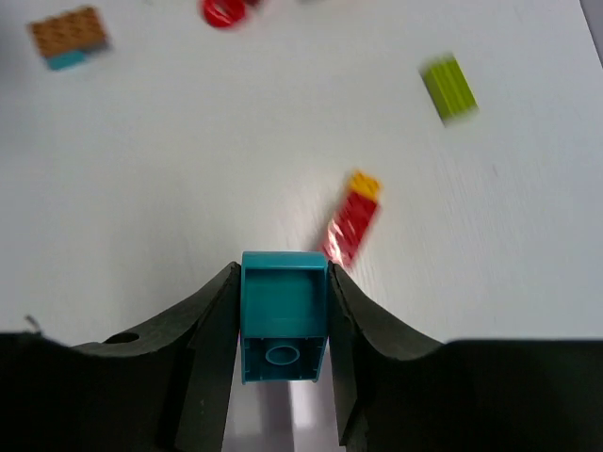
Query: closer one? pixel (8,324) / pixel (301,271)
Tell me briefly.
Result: Depth-wise, of pixel (8,324) and pixel (301,271), the nearer is pixel (301,271).
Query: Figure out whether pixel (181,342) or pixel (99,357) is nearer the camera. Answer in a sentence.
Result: Pixel (99,357) and pixel (181,342) differ in depth, and the closer of them is pixel (99,357).
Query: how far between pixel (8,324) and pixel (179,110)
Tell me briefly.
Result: Measured in 3D, the distance from pixel (8,324) to pixel (179,110) is 25.4cm.
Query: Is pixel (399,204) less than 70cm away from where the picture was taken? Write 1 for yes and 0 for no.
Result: 1
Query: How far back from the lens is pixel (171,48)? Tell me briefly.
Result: The camera is separated from pixel (171,48) by 38.0cm.
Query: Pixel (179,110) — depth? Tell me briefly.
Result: The camera's distance to pixel (179,110) comes out to 37.1cm.
